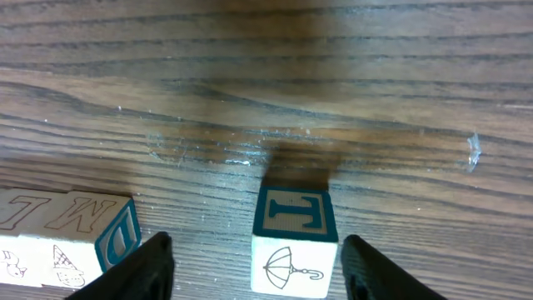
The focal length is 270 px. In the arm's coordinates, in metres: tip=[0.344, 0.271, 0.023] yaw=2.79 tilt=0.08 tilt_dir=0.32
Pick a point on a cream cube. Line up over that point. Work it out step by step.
Cream cube: at (295, 237)
Going straight down, the gripper lands at: (263, 248)
Offset right in the picture ≈ 0.011 m
Offset up in the picture ≈ 0.005 m
Picture right, in the arm's axes = (cos(yaw), sin(yaw)) = (cos(2.79), sin(2.79)) = (-0.939, 0.344)
Picture up, in the arm's axes = (-sin(yaw), cos(yaw)) = (-0.344, -0.939)
Move = offset right × picture right + offset up × picture up = 0.011 × (-0.939, 0.344) + 0.005 × (-0.344, -0.939) = (-0.012, -0.001) m
Target = tip + move = (0.344, 0.271) + (-0.012, -0.001) = (0.332, 0.270) m
Distance to move = √((-0.012)² + (-0.001)²) = 0.012 m
Lined up before the move (within 0.02 m)? 0.012 < 0.02, so yes
